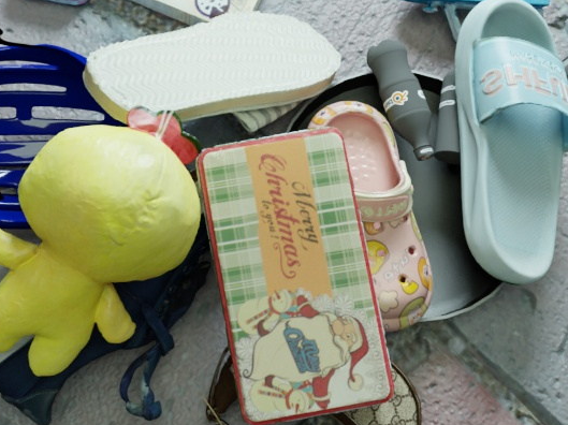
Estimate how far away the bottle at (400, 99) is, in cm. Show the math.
Opposite edges: (379, 43), (427, 159)
True size across the line of sight ≈ 10.9 cm
Size in the image = √((427 − 379)² + (159 − 43)²) = 126 px
Focal length ≈ 990 px
Depth = focal length × true size ÷ size in the image = 990 × 10.9 ÷ 126 = 85.6 cm
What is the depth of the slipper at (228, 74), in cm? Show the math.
Opposite edges: (85, 85), (338, 51)
True size across the line of sight ≈ 21.3 cm
Size in the image = √((338 − 85)² + (85 − 51)²) = 255 px
Depth = focal length × true size ÷ size in the image = 990 × 21.3 ÷ 255 = 82.7 cm
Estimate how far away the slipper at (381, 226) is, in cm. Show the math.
Opposite edges: (337, 102), (420, 321)
True size across the line of sight ≈ 18.9 cm
Size in the image = √((420 − 337)² + (321 − 102)²) = 234 px
Depth = focal length × true size ÷ size in the image = 990 × 18.9 ÷ 234 = 80.0 cm
